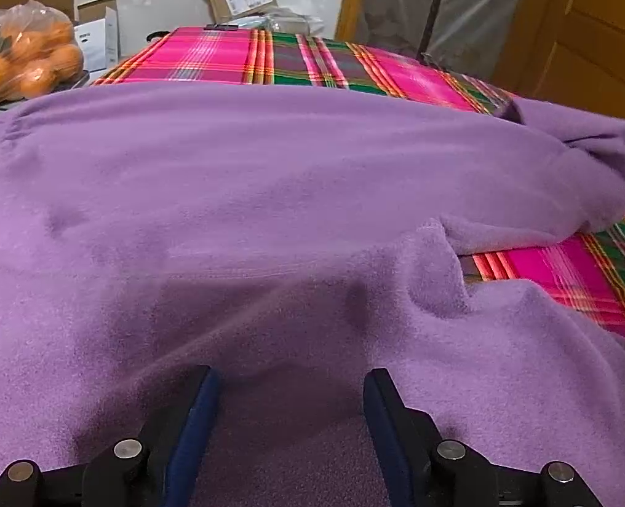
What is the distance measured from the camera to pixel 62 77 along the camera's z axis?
0.549 metres

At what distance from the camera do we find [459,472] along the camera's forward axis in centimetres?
6.6

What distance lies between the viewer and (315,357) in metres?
0.126

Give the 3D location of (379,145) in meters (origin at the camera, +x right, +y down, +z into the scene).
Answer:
(0.047, -0.075, 0.254)

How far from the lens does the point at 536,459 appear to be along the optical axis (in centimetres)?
11.8

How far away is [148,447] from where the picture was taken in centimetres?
7.2

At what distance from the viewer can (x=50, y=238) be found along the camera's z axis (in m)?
0.142

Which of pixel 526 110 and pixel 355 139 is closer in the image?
pixel 355 139

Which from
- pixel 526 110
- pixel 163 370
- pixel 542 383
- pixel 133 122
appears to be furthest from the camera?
pixel 526 110

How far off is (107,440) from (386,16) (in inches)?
68.06

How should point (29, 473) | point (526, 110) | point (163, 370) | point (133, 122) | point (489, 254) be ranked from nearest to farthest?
1. point (29, 473)
2. point (163, 370)
3. point (489, 254)
4. point (133, 122)
5. point (526, 110)

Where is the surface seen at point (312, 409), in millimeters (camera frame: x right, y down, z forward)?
(0, 51, 117)

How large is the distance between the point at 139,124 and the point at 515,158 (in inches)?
11.62

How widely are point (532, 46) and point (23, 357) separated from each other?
70.48 inches

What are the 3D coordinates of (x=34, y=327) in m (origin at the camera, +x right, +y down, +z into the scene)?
(-0.104, 0.026, 0.112)

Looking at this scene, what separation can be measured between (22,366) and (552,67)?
1.635 meters

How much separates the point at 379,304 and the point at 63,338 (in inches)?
4.55

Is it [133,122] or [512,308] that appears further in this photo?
[133,122]

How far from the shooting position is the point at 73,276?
13.2 cm

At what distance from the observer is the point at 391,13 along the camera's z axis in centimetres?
137.4

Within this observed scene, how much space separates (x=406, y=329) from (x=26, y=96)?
746mm

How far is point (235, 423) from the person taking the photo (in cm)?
11.0

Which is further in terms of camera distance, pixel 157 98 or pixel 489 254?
pixel 157 98
